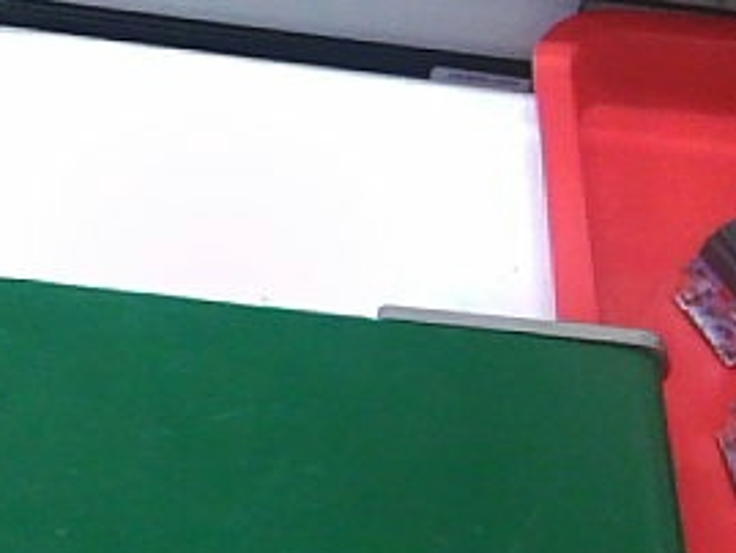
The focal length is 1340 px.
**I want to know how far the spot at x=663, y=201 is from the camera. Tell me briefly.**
The spot at x=663, y=201 appears at a camera distance of 20.0 in.

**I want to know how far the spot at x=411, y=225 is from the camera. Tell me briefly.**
The spot at x=411, y=225 appears at a camera distance of 19.1 in.

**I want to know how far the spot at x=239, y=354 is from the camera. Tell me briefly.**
The spot at x=239, y=354 appears at a camera distance of 13.9 in.

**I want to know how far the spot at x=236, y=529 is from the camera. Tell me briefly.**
The spot at x=236, y=529 appears at a camera distance of 12.7 in.

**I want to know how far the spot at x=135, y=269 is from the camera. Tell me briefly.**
The spot at x=135, y=269 appears at a camera distance of 17.8 in.

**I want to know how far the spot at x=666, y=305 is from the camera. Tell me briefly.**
The spot at x=666, y=305 appears at a camera distance of 18.8 in.

